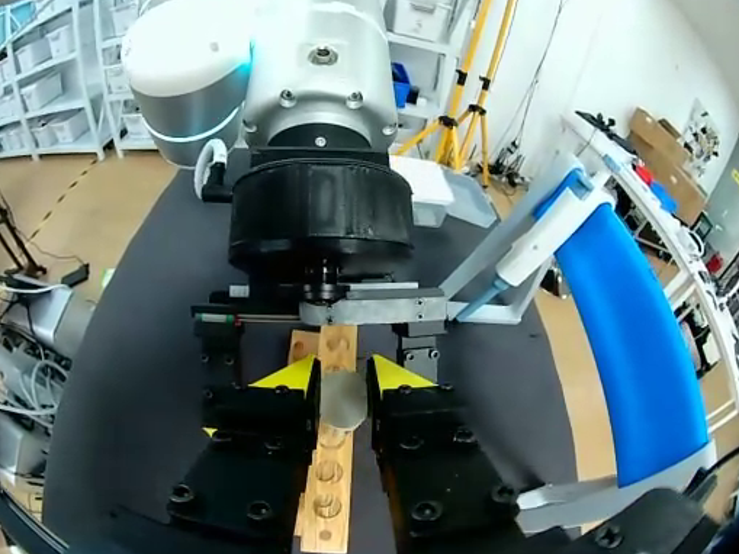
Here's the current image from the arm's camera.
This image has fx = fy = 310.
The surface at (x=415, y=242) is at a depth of fifty-two centimetres.
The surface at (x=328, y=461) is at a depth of twenty-one centimetres.
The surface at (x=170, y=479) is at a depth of twenty-two centimetres.
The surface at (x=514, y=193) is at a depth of two hundred twenty-six centimetres.
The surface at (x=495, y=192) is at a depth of two hundred twenty centimetres.
